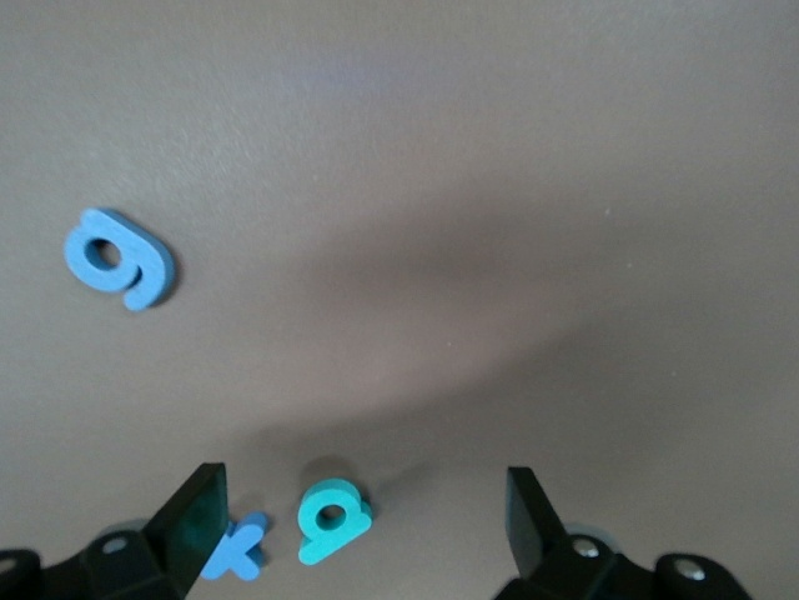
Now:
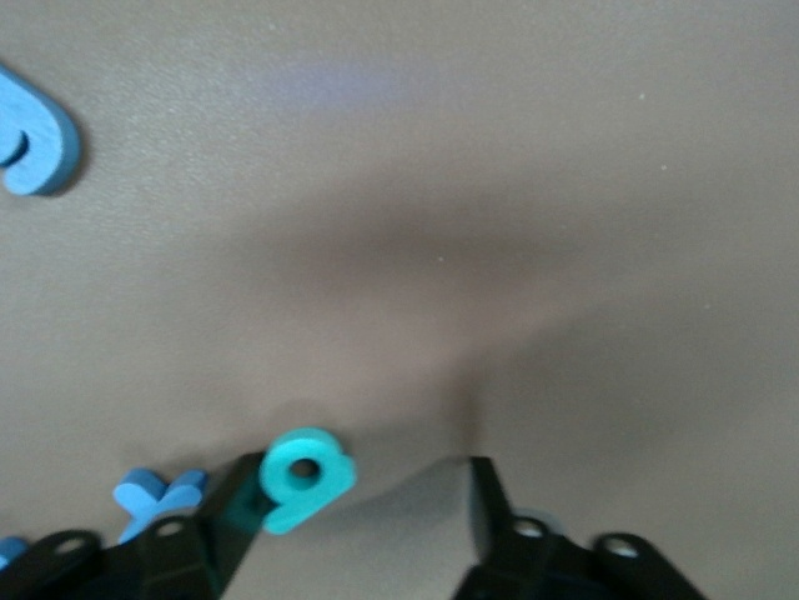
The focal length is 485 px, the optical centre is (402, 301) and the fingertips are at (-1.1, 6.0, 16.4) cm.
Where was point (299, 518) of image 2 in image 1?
[326, 551]
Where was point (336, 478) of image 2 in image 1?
[355, 520]
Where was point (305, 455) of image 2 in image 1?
[331, 502]
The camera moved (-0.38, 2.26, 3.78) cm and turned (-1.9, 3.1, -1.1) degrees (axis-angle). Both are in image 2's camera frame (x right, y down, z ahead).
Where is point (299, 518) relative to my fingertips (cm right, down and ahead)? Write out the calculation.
In image 1: (326, 551)
Lens distortion: small, but there's too little parallax to triangulate reliably
Depth ≈ 14.9 cm
Right of the camera = (x - centre x) · depth / focal length = (299 - 402) · 14.9 / 485 = -3.2 cm
Down from the camera = (y - centre y) · depth / focal length = (518 - 301) · 14.9 / 485 = 6.7 cm
From the fingertips = (right, down, depth) - fingertips = (-3.2, 6.7, 14.9) - (-1.1, 6.0, 16.4) = (-2.1, 0.7, -1.5) cm
Is that point where the fingertips would close? maybe
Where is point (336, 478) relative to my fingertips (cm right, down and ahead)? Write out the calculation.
In image 1: (355, 520)
Lens distortion: small
Without the rotation = (355, 520) rotated by (1.9, -3.1, 1.1) degrees = (325, 501)
Shift in y = 501 - 478 = 23 px
Pixels from centre = 501 - 301 = 200 px
Depth = (focal length · move down - pixels from centre · move ahead) / shift = (485 · 2.26 - 200 · 3.78) / 23 = (1096.1 - 756) / 23 = 340.1 / 23 = 14.8 cm
Right of the camera = (x - centre x) · depth / focal length = (336 - 402) · 14.8 / 485 = -2.0 cm
Down from the camera = (y - centre y) · depth / focal length = (478 - 301) · 14.8 / 485 = 5.4 cm
From the fingertips = (right, down, depth) - fingertips = (-2.0, 5.4, 14.8) - (-1.1, 6.0, 16.4) = (-0.9, -0.6, -1.6) cm
Is that point where the fingertips would close? yes
